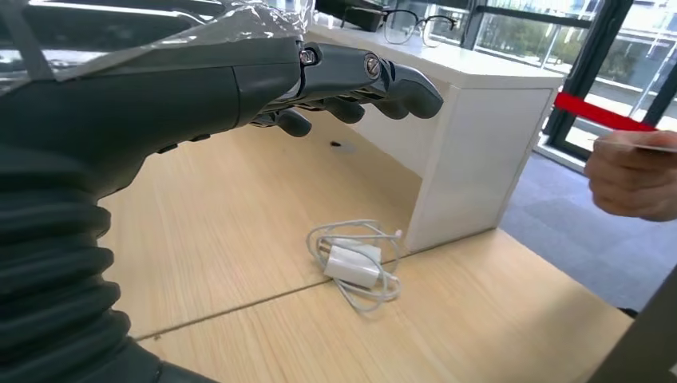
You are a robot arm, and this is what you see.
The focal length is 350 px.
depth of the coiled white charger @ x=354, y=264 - 15.5 inches
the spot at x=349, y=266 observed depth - 15.4 inches
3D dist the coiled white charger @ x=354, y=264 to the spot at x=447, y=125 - 7.4 inches
